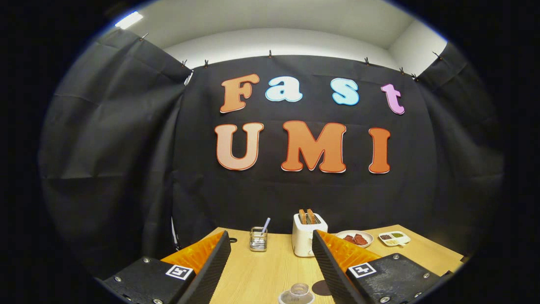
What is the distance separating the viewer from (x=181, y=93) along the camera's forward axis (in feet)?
3.553

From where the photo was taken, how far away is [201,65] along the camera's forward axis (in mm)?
1179

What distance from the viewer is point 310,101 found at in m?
0.920

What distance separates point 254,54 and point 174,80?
0.704m

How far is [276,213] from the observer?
810 mm

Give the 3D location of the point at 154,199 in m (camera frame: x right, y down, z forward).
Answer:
(-0.689, 0.304, 0.736)

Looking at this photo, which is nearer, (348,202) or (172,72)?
(348,202)

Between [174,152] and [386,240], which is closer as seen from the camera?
[386,240]

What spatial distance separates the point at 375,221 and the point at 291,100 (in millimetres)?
998

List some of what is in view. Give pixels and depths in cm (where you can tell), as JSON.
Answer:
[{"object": "clear glass cup", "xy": [258, 239]}, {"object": "wooden table", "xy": [252, 287]}, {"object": "dark round coaster", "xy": [320, 288]}, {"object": "divided dish", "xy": [394, 238], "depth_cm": 49.5}, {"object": "white toaster", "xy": [307, 234], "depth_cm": 49.4}]

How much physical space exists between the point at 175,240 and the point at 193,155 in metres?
0.699

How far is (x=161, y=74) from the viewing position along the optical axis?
85.4 centimetres

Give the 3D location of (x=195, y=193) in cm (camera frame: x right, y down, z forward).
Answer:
(-47.1, 29.0, 89.9)

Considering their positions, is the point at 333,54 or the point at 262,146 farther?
the point at 333,54

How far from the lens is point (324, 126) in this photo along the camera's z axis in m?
0.872

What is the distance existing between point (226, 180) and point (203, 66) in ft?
3.655

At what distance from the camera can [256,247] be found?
55.4cm

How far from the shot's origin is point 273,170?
85.6 centimetres
